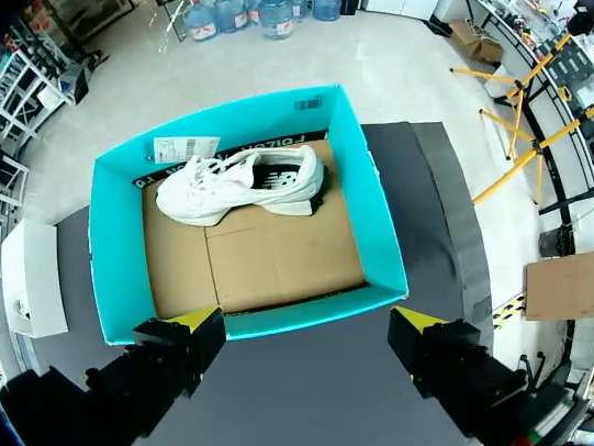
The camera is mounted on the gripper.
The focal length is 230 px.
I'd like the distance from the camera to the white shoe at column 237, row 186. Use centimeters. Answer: Roughly 29 cm from the viewpoint.
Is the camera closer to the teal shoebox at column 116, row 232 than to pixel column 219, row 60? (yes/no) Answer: Yes
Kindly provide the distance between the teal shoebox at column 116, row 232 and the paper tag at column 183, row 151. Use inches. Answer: Best guess: 7 in.
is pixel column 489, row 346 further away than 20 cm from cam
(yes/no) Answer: Yes
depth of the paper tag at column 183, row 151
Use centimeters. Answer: It's roughly 34 cm from the lens.
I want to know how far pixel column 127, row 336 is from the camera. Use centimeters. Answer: Depth: 25 cm.
